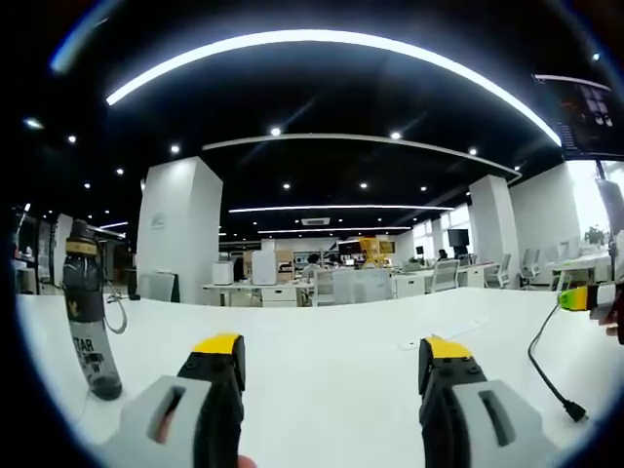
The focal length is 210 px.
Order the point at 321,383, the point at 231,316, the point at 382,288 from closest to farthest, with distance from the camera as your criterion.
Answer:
the point at 321,383
the point at 231,316
the point at 382,288

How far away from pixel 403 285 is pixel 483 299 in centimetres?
172.1

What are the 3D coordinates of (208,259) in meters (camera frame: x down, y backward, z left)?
(0.296, -2.663, 1.771)

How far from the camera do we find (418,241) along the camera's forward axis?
564.3cm

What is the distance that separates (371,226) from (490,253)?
3109 millimetres

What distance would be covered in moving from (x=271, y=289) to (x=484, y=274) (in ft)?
10.362

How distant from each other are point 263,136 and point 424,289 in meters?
2.860

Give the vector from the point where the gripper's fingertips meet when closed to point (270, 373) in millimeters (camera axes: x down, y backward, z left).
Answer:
(205, -196, 107)

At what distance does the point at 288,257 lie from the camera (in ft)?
9.948

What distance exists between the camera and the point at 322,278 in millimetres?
2225

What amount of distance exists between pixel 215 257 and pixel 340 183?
9.728ft

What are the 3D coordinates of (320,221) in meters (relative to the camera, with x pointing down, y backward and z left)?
(-0.465, -5.315, 0.199)

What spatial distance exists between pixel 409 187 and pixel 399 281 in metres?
3.013

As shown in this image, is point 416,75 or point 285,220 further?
point 285,220

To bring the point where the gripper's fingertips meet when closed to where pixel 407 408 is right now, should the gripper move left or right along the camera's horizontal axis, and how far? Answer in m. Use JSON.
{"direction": "right", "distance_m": 0.110}

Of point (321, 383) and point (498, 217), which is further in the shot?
point (498, 217)

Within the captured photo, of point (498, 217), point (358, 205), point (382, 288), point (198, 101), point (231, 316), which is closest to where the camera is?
point (231, 316)

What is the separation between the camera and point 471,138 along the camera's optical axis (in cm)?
249.2

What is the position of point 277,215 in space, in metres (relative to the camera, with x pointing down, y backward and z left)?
(-0.619, -5.211, 1.313)

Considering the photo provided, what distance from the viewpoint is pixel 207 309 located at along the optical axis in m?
0.828

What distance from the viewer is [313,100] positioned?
2081 millimetres

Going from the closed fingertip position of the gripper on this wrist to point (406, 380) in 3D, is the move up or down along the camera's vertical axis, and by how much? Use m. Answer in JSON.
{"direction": "down", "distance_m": 0.184}

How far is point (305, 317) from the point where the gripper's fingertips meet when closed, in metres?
0.689

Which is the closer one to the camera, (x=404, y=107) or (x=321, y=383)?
(x=321, y=383)

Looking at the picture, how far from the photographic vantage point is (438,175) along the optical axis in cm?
388.0

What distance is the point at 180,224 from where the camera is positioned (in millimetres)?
2087

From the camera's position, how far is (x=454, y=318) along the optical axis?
52.4 cm
